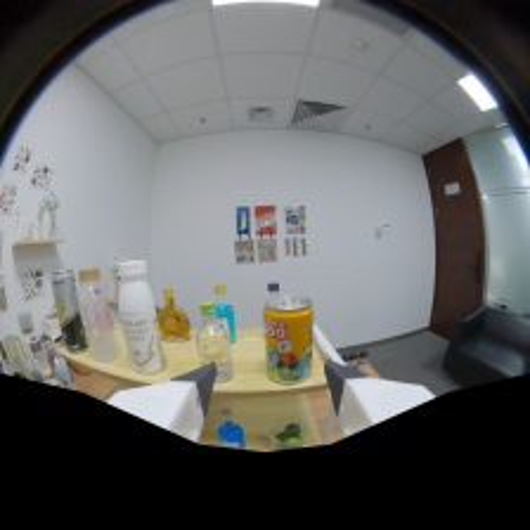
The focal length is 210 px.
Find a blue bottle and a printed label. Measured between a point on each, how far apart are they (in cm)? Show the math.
Blue bottle: at (223, 315), depth ≈ 31.7 cm
Printed label: at (287, 341), depth ≈ 20.2 cm
Gap across the image ≈ 8.9 cm
Depth gap = 31.7 − 20.2 = 11.5 cm
Distance = √(gap across the image² + depth gap²) = √(8.9² + 11.5²) = 14.5 cm
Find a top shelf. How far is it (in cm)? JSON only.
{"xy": [242, 370], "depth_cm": 24.4}
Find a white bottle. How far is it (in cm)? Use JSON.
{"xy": [140, 318], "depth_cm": 21.1}
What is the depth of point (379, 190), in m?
2.008
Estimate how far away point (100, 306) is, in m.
0.224
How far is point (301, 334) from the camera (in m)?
0.203
